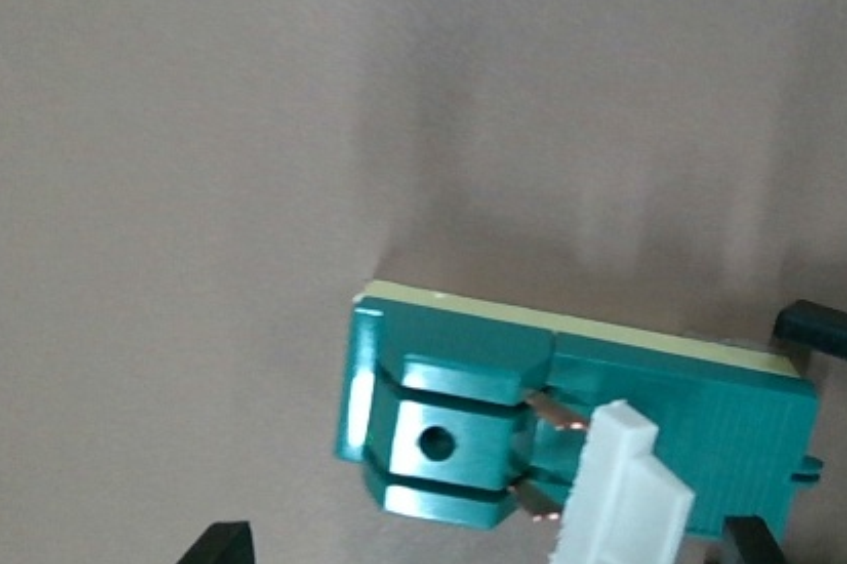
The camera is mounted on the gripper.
Is the lever inside 0.04 m of the manipulator's finger tips? Answer: yes
